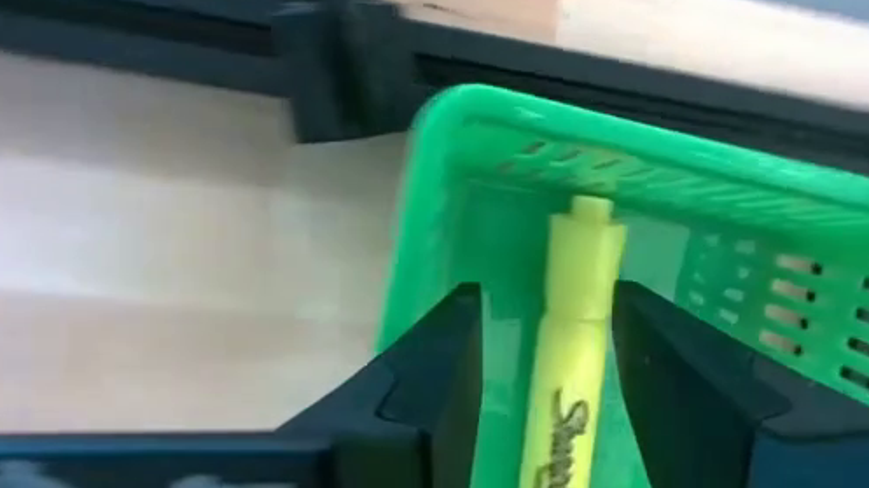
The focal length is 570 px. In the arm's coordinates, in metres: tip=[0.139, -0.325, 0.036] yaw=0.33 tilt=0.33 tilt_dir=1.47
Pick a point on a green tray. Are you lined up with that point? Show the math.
Green tray: pixel (471, 203)
Where the gripper would land: (544, 297)
Offset right in the image ~ -0.015 m
Offset up in the image ~ 0.019 m
Image right, in the arm's axes = (cos(yaw), sin(yaw)) = (cos(0.33), sin(0.33)) = (0.946, 0.324)
Image up, in the arm's axes = (-sin(yaw), cos(yaw)) = (-0.324, 0.946)
Move = offset right * image right + offset up * image up = -0.015 * (0.946, 0.324) + 0.019 * (-0.324, 0.946) = (-0.020, 0.013) m
Target = tip + move = (0.139, -0.325) + (-0.020, 0.013) = (0.119, -0.312) m
Distance to move = sqrt((-0.020)**2 + 0.013**2) = 0.024 m
Lined up (within 0.02 m)? 0.024 >= 0.02, so no
